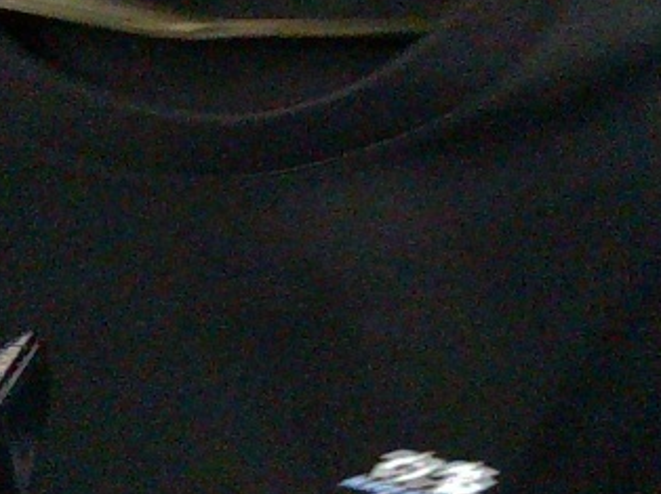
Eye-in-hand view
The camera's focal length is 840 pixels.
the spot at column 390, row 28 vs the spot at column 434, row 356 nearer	The spot at column 390, row 28.
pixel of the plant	No plant visible.
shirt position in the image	column 264, row 265
